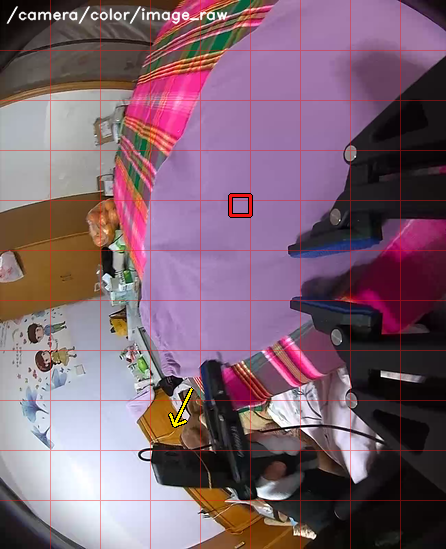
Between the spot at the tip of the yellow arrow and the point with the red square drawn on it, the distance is 1.615 metres.
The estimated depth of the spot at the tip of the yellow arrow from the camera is 1.197 metres.
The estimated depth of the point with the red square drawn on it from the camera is 0.162 metres.
